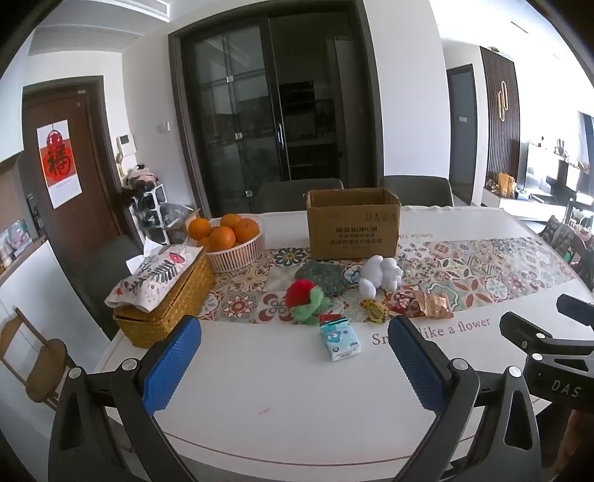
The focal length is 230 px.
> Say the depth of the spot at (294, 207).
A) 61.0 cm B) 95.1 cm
B
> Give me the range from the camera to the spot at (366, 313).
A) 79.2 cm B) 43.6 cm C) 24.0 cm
B
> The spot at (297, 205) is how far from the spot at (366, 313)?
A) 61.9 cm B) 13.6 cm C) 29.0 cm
A
